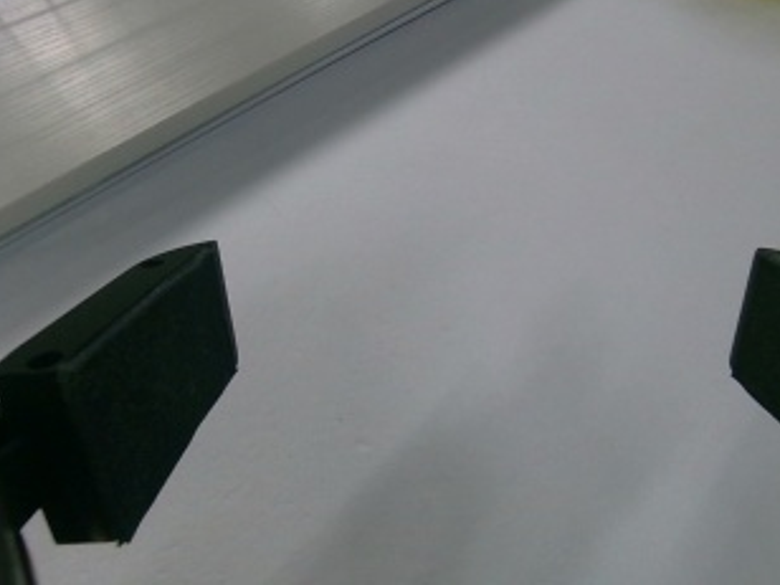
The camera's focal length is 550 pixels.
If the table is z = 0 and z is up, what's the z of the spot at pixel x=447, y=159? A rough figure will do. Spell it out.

zero millimetres

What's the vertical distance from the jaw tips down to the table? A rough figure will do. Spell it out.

fifty-five millimetres

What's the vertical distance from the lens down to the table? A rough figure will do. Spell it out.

one hundred forty-seven millimetres

